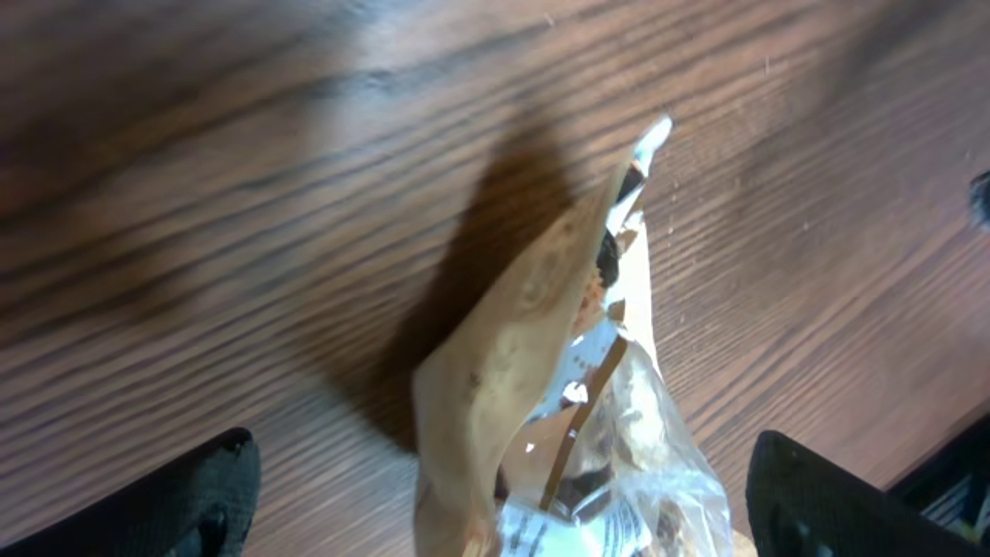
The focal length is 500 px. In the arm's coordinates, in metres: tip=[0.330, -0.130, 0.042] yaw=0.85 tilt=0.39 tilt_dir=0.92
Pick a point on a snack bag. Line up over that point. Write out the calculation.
Snack bag: pixel (565, 472)
Going straight down, the gripper lands at: (471, 417)
Gap right in the picture ≈ 0.016 m
Gap up in the picture ≈ -0.010 m
Picture right, in the arm's axes = (cos(yaw), sin(yaw)) = (cos(0.85), sin(0.85)) = (0.660, 0.751)
Picture up, in the arm's axes = (-sin(yaw), cos(yaw)) = (-0.751, 0.660)
Move = gap right × picture right + gap up × picture up = 0.016 × (0.660, 0.751) + (-0.010) × (-0.751, 0.660) = (0.018, 0.005) m
Goal = tip + move = (0.330, -0.130) + (0.018, 0.005) = (0.348, -0.125) m
Length of the move = √(0.018² + 0.005²) = 0.019 m
Lined up to begin with (within 0.02 m)? 0.019 < 0.02, so yes
